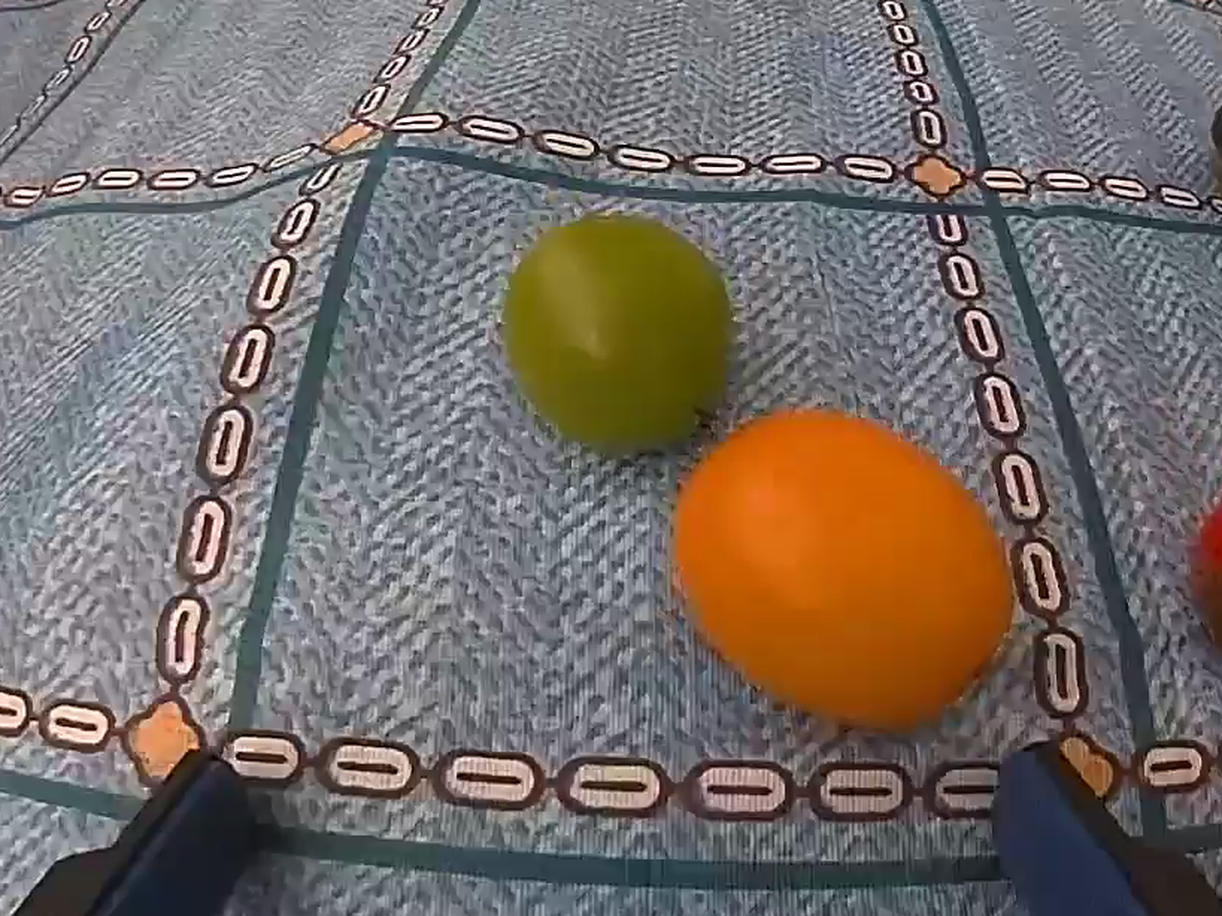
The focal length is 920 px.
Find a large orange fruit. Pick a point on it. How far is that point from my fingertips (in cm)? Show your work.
Where the fingertips would meet: at (618, 731), depth: about 13.1 cm
Large orange fruit: at (833, 557), depth: about 10.0 cm
Ahead = object depth - fingertip depth = 10.0 - 13.1 = -3.1 cm
Right of the fingertips: about 2.4 cm
Down from the fingertips: about -2.8 cm
Total distance = sqrt(ahead^2 + right^2 + down^2) = sqrt((-3.1)^2 + 2.4^2 + (-2.8)^2) = 4.8 cm
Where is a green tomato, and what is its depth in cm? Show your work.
Position in the image: (616, 315)
Opposite edges: (617, 215), (617, 452)
Size in the image = 452 - 215 = 237 px
True size: about 3.4 cm
Depth = focal length * true size / size in the image = 920 * 3.4 / 237 = 13.2 cm
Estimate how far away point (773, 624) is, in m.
0.103
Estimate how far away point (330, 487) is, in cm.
13.6
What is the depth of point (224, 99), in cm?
20.5
